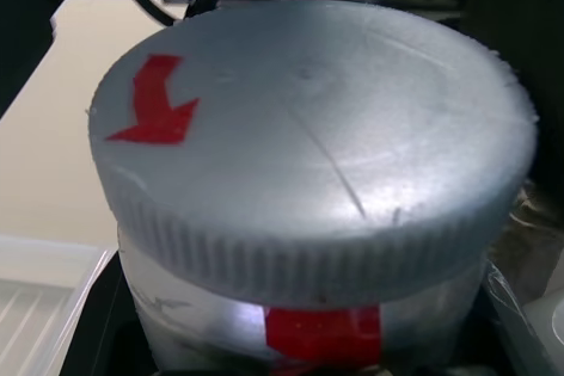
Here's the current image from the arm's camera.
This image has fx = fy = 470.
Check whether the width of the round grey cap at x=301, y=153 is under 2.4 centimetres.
No

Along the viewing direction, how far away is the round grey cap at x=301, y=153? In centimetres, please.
I'd say 5.9 centimetres.

